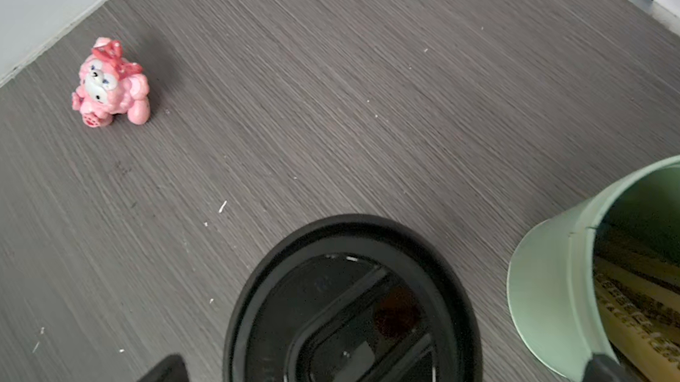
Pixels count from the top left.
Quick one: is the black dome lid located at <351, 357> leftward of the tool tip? yes
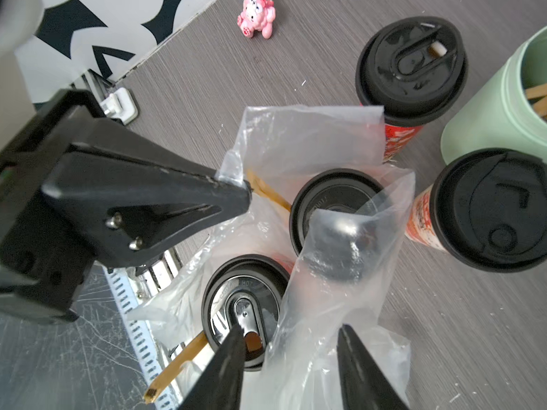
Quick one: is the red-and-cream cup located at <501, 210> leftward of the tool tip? no
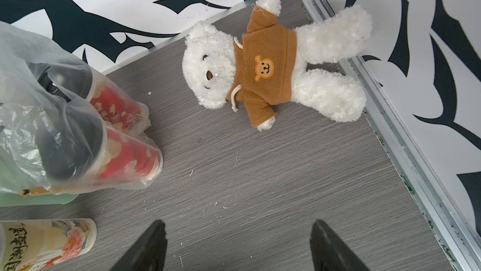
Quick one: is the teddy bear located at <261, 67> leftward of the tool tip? no
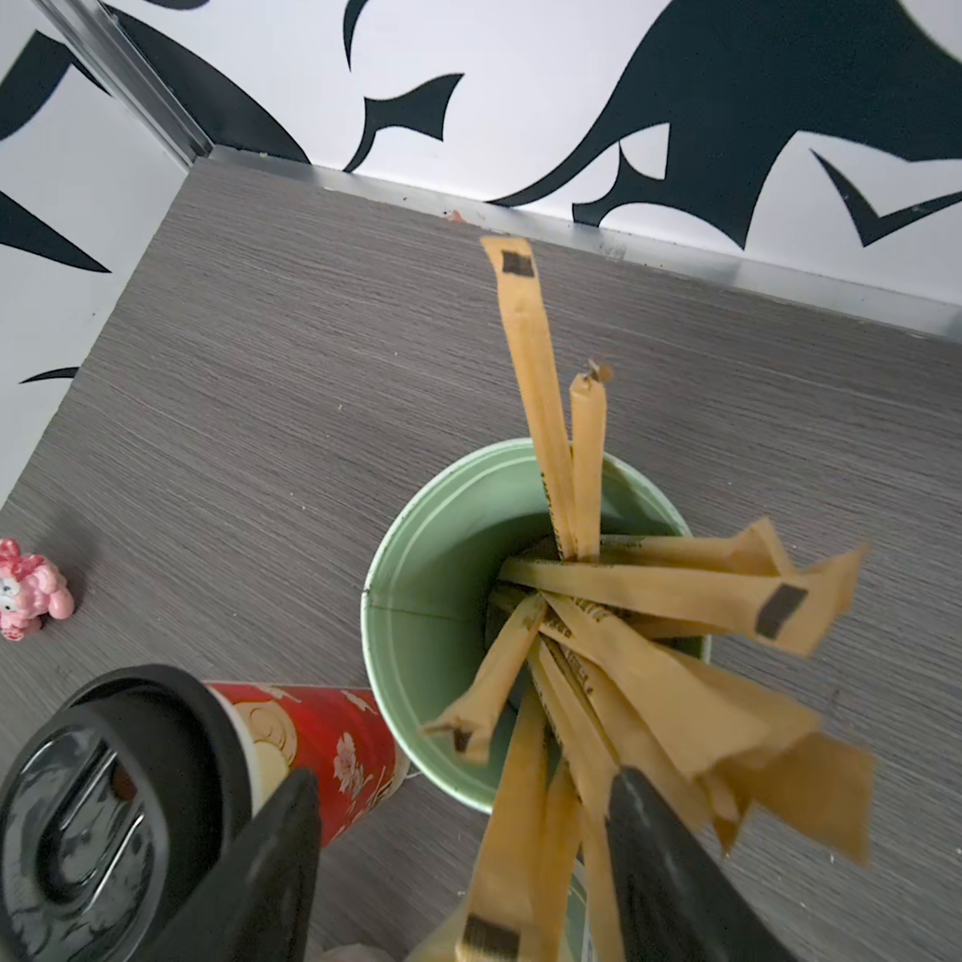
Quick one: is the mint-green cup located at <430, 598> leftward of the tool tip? yes
